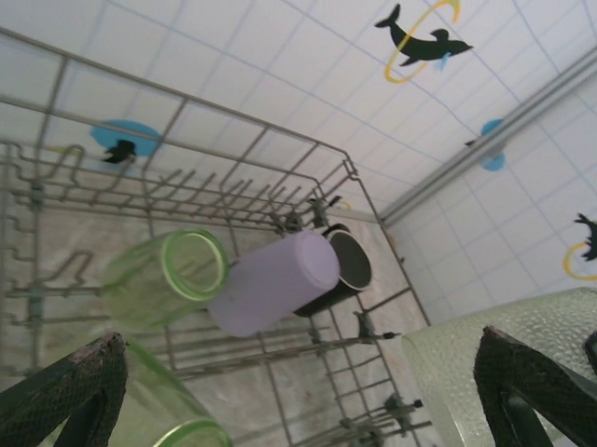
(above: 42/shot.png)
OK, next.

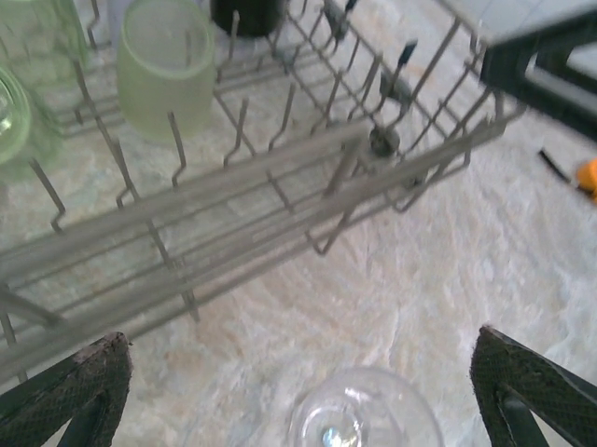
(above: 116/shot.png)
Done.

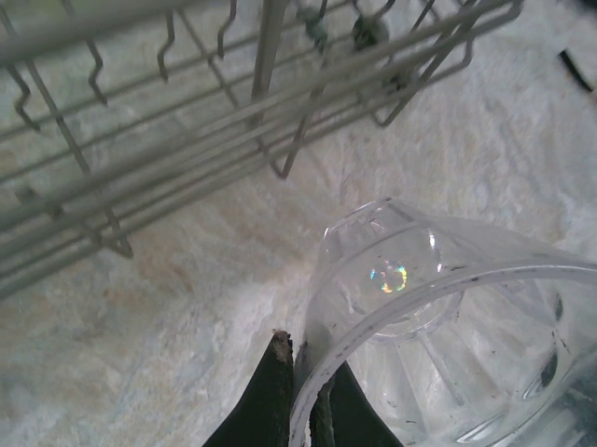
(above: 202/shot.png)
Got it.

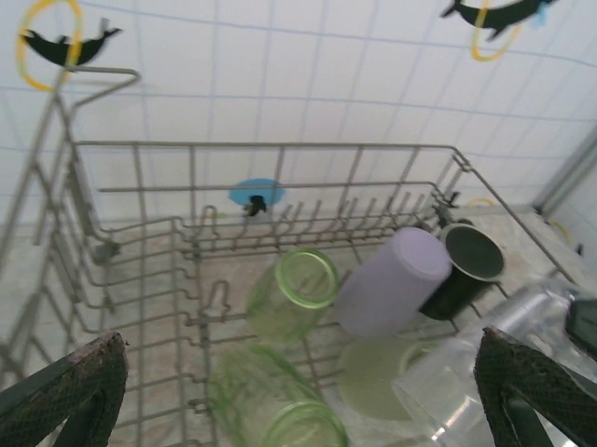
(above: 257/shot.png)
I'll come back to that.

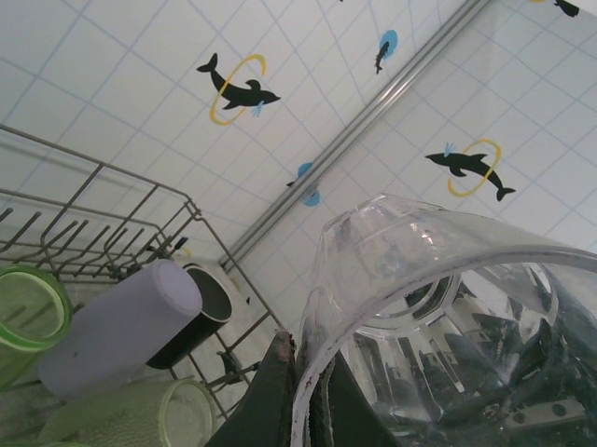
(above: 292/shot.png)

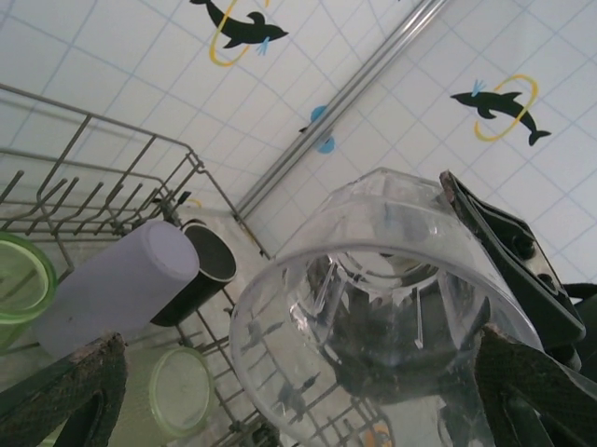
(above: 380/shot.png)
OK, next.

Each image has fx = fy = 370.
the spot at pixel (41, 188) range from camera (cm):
45
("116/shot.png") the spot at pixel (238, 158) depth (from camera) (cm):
37
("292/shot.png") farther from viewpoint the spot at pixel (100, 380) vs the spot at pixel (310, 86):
spot at pixel (310, 86)
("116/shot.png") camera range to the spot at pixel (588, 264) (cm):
38
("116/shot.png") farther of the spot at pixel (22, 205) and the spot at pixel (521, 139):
spot at pixel (521, 139)
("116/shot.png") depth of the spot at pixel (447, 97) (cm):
45
